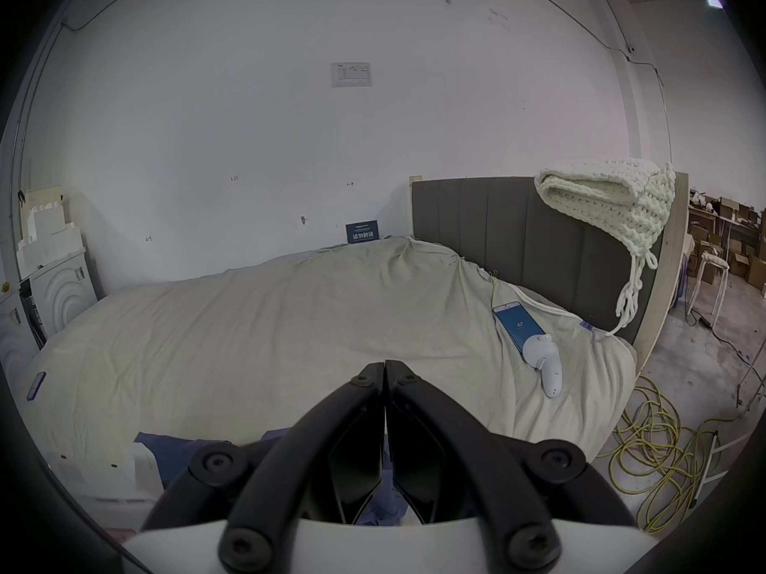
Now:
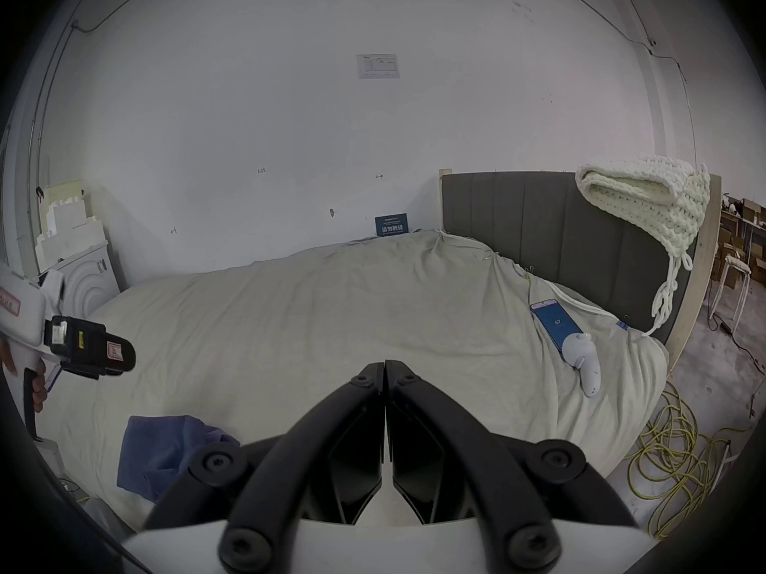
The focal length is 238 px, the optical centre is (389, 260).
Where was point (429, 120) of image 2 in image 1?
[400, 127]
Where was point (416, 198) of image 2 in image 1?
[387, 205]
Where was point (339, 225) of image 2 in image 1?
[310, 233]
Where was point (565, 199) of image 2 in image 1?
[527, 203]
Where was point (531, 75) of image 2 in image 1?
[504, 82]
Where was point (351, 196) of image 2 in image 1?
[322, 204]
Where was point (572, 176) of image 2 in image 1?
[531, 180]
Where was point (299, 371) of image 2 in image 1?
[265, 375]
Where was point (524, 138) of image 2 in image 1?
[495, 145]
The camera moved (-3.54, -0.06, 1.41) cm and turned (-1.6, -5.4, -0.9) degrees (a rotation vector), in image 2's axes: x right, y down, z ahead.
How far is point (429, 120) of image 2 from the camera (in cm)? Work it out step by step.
In image 1: (400, 127)
Lens distortion: too large to triangulate
Depth by eye ≈ 116.2 cm
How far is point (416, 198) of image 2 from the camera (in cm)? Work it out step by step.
In image 1: (387, 205)
Lens distortion: small
With the camera's turn undone = (387, 205) rotated by (1.6, 5.4, 0.9) degrees = (410, 198)
Disparity in x = 410 - 416 = -6 px, too small to triangulate
Depth by eye ≈ 128.4 cm
